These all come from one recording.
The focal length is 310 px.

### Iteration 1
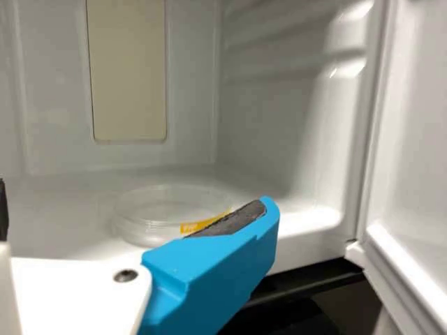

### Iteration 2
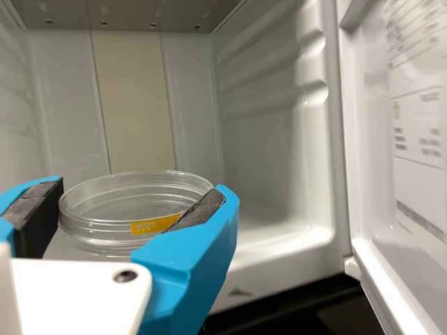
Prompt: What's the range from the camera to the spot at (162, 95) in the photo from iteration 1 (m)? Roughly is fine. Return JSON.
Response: {"value_m": 0.40}

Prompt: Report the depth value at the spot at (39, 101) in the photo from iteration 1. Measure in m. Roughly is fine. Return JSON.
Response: {"value_m": 0.35}

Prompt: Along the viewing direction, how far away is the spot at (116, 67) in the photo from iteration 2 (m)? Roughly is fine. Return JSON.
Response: {"value_m": 0.42}

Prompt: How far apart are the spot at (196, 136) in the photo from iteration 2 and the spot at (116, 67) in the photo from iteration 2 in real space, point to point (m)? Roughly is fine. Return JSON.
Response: {"value_m": 0.14}

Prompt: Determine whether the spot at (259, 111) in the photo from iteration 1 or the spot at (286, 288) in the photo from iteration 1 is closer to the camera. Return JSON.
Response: {"value": "spot at (286, 288) in the photo from iteration 1"}

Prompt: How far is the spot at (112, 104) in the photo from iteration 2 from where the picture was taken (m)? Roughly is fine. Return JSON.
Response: {"value_m": 0.42}

